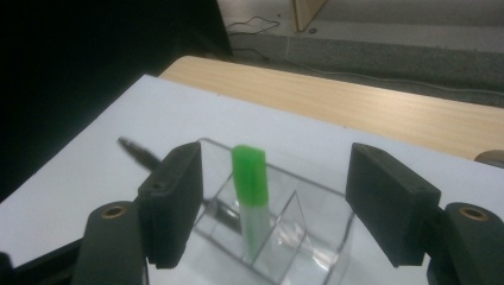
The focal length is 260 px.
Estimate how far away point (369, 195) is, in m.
0.086
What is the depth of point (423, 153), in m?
0.260
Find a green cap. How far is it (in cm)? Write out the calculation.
Pixel: (249, 157)
Opposite edges: (233, 176), (265, 174)
Size in pixels = √((265 − 233)² + (176 − 174)²) = 32 px
Real size ≈ 2.2 cm
Depth = focal length × real size / size in pixels = 260 × 2.2 / 32 = 17.9 cm
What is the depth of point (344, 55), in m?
1.476
